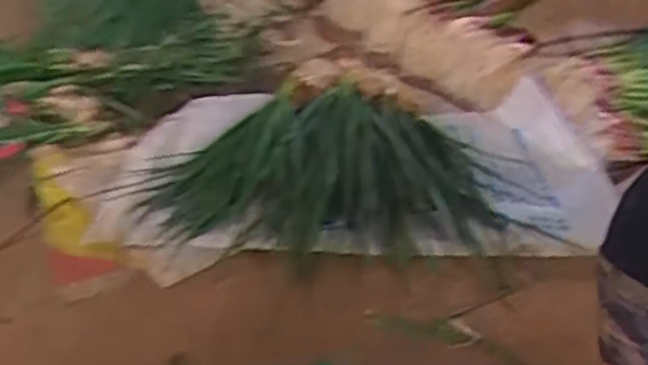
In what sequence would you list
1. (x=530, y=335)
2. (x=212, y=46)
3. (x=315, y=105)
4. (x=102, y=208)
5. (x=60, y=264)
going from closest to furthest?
1. (x=530, y=335)
2. (x=60, y=264)
3. (x=102, y=208)
4. (x=315, y=105)
5. (x=212, y=46)

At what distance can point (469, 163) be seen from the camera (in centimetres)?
135.7

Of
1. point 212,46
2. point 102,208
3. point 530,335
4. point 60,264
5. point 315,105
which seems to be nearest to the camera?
point 530,335

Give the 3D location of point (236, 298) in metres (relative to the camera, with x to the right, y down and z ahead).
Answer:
(-0.131, 0.173, 1.057)

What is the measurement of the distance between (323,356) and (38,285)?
449 mm

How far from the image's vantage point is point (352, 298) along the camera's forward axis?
104.1 cm

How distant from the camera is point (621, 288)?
51.0cm

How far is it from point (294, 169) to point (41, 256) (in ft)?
1.453

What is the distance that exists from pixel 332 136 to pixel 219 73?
1.983 feet

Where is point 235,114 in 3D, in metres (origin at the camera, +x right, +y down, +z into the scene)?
(-0.197, -0.150, 1.564)

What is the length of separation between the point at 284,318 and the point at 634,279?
599 millimetres

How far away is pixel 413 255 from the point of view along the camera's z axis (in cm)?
115.3

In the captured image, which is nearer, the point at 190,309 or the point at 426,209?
the point at 190,309

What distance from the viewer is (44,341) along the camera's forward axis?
3.250 feet

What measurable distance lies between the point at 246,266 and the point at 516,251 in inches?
17.52

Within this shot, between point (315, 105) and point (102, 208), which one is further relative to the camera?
point (315, 105)

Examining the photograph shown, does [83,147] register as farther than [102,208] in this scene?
Yes

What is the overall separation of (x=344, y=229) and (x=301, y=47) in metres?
0.892

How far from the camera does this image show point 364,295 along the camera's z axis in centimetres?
104.3

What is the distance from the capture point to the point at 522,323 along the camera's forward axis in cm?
101.8

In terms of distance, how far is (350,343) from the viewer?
99.2 centimetres

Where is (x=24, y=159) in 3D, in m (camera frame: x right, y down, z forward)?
(-0.626, -0.048, 1.471)

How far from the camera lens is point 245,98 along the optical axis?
61.31 inches
